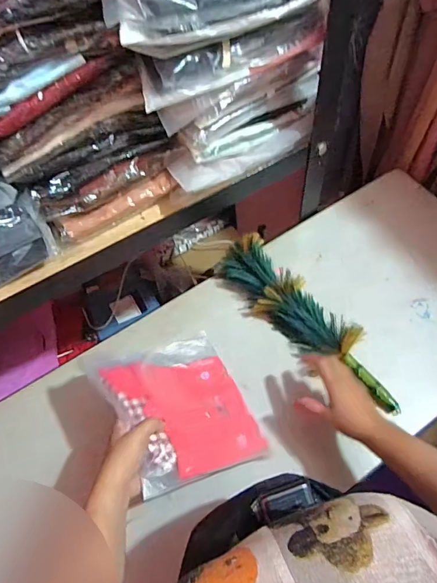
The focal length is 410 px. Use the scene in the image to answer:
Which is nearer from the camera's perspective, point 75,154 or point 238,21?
point 238,21

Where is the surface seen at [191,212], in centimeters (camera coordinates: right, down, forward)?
(-8.2, -24.6, 129.1)

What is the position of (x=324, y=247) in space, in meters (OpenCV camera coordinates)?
(0.216, -0.089, 0.834)

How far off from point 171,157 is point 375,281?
0.45 meters

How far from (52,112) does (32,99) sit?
3.2 centimetres

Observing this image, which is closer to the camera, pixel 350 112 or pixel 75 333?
pixel 350 112

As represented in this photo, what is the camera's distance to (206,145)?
659 mm

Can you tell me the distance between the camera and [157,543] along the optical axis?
650 millimetres

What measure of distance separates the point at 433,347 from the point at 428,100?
0.54 meters

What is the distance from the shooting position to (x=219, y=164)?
26.74 inches

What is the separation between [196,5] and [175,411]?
51.9 cm

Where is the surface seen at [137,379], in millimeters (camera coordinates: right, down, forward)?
(-119, 130, 621)

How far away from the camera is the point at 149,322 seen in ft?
2.75

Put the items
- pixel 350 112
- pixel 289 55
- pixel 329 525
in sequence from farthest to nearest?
pixel 350 112, pixel 289 55, pixel 329 525

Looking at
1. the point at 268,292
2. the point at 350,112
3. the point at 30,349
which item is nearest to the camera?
the point at 268,292

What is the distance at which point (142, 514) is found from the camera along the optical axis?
0.64 metres

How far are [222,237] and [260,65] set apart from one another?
77.4cm

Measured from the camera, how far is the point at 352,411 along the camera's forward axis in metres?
0.56

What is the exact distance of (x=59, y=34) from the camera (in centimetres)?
51.9

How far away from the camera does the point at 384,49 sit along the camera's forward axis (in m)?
0.90

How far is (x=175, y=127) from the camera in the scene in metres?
0.59

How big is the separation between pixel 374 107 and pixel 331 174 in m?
0.30

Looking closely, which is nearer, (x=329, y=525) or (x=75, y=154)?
(x=329, y=525)
